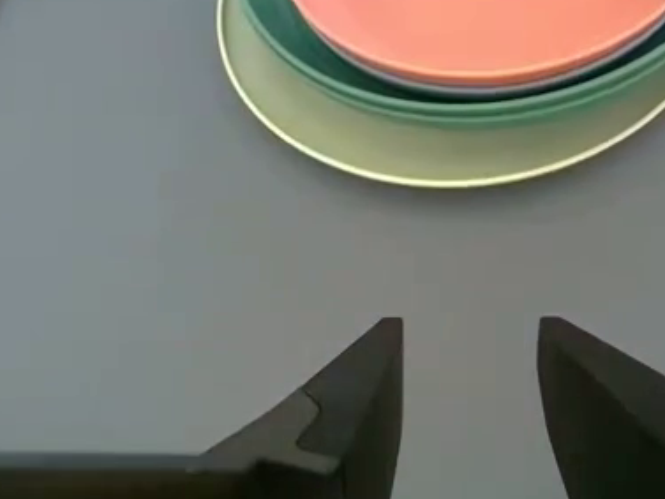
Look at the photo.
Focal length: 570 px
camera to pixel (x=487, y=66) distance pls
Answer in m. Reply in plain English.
0.250 metres or so.

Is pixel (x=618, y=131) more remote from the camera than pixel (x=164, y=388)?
No

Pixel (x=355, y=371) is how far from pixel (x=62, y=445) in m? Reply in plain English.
Estimated: 0.244 metres.

